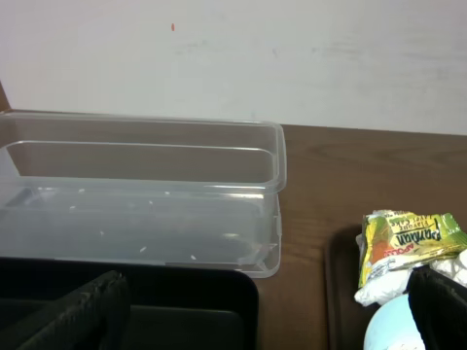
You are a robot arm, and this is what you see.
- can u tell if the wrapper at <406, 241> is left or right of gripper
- Hmm, right.
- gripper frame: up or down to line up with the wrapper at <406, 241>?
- Move down.
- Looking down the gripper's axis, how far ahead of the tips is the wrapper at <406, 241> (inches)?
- Approximately 6.2 inches.
